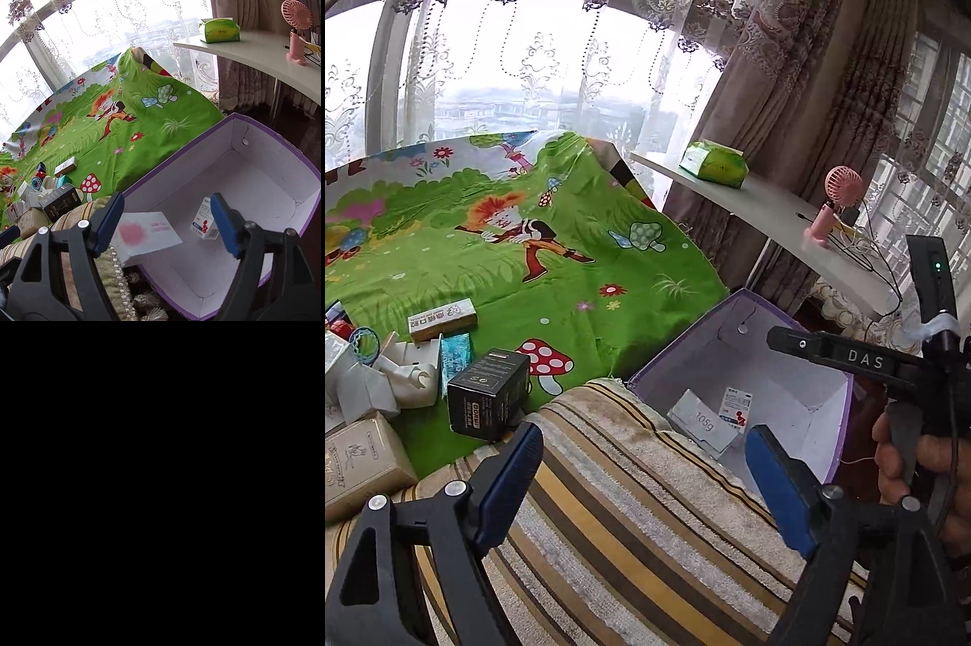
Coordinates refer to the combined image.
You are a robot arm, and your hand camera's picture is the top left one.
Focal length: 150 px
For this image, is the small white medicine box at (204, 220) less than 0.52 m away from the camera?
yep
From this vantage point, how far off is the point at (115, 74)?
0.537 m
